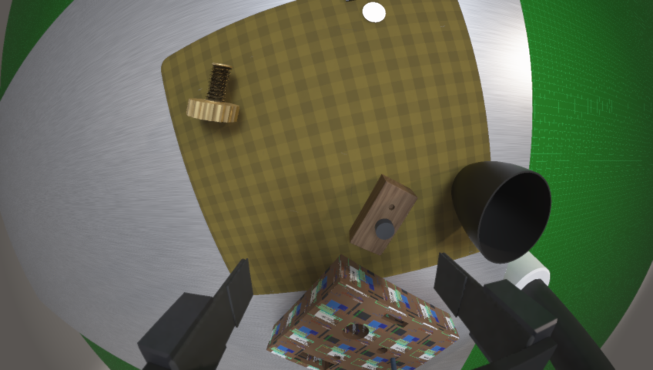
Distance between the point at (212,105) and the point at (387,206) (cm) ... 17.1
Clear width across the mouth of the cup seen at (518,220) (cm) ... 7.8
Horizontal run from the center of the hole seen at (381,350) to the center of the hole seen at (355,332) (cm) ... 5.4
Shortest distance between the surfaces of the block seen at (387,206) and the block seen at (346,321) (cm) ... 3.0
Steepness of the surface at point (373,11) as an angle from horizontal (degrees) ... 0
